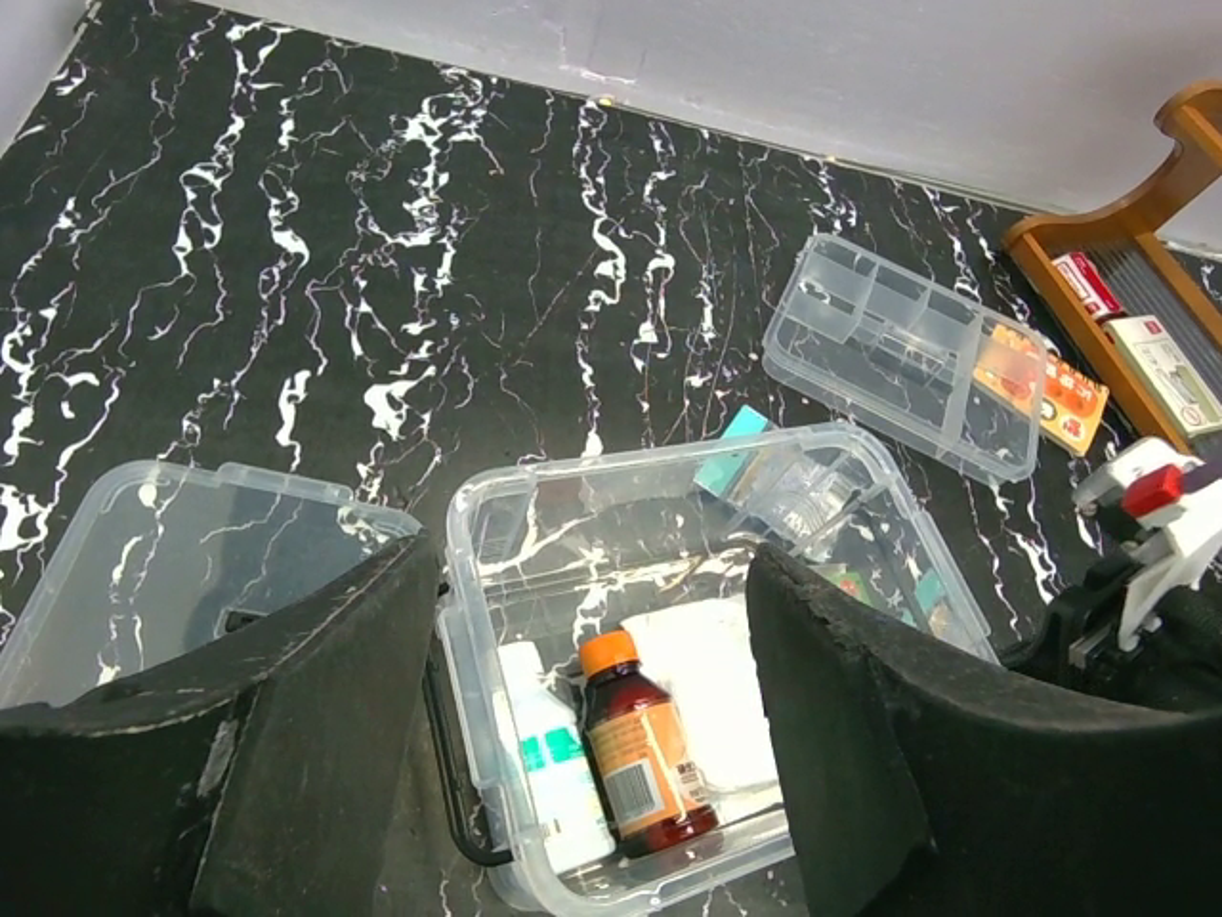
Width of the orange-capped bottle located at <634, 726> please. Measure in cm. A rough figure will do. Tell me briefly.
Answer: Something like 4 centimetres.
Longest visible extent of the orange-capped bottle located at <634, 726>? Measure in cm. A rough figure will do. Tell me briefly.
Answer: 10 centimetres end to end.
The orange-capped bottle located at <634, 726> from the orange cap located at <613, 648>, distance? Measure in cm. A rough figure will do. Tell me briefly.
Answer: About 4 centimetres apart.
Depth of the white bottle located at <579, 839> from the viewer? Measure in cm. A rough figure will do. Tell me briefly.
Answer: 31 centimetres.
